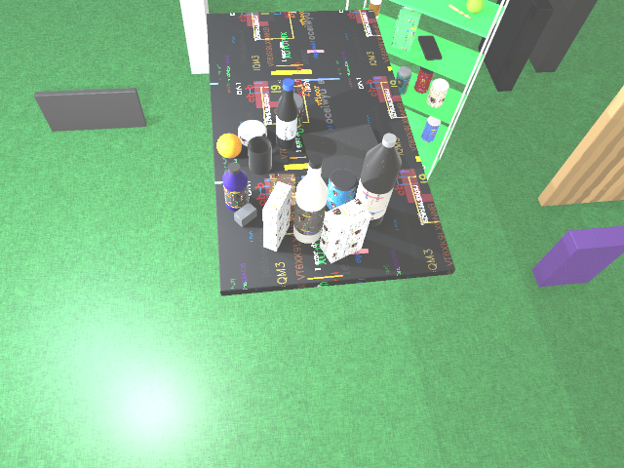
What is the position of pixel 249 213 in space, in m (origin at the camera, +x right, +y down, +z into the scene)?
(-0.167, -0.056, 1.362)

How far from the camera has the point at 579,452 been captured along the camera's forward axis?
2.030 meters

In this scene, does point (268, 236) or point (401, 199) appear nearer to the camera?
point (268, 236)

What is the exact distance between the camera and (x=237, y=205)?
4.517ft

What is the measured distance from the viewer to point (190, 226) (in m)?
2.449

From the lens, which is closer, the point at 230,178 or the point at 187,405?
the point at 230,178

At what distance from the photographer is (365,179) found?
1260 millimetres

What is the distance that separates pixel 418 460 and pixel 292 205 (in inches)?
48.06

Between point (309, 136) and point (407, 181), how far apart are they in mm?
320

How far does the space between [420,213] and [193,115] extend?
1.777m

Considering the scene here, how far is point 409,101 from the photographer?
2.333 meters

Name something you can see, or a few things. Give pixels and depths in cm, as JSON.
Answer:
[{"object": "bottle", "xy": [287, 117], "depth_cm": 142.0}, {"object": "block", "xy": [245, 214], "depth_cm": 135.8}, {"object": "can", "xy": [340, 187], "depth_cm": 133.4}, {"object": "box", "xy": [277, 215], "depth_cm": 120.5}]

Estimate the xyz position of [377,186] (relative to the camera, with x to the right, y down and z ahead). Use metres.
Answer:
(0.160, -0.115, 1.249)

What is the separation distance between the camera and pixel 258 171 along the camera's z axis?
57.52 inches

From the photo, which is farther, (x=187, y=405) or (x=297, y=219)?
(x=187, y=405)

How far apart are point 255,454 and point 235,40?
1513 mm

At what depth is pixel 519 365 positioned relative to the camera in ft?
7.226

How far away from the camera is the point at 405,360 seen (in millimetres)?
2178
